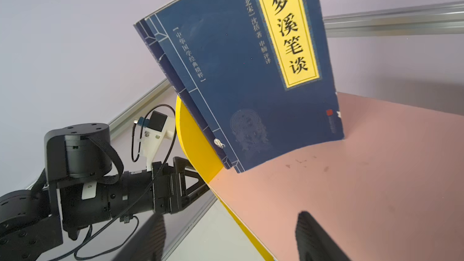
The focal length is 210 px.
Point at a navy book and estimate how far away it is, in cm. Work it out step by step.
Location: (235, 41)
Edge pixels: (187, 107), (324, 32)
Apparent span = √((324 − 187)² + (107 − 32)²) = 156 px
Physical span ≈ 14.0 cm
Depth = focal length × physical span / apparent span = 210 × 14.0 / 156 = 18.8 cm
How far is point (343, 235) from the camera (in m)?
0.17
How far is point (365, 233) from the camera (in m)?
0.16
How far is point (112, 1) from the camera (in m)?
0.50
